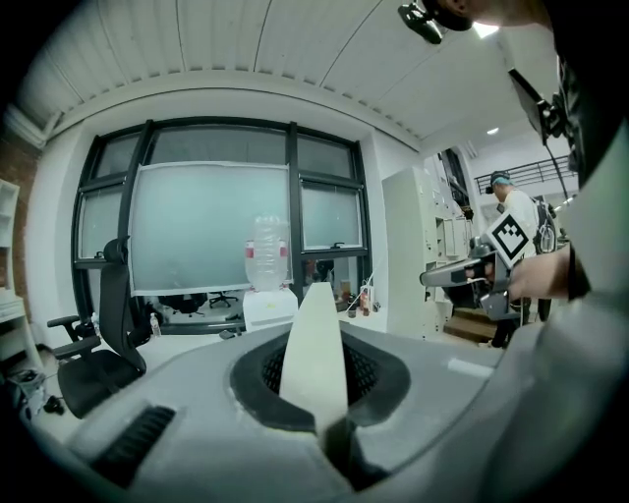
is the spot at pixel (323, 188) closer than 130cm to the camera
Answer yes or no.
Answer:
No.
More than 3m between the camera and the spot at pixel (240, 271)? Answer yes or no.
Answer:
No.
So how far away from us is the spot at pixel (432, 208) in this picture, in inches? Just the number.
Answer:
47.6
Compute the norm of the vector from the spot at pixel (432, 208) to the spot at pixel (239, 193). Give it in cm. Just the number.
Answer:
187.8
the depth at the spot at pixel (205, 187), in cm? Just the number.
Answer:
112.2
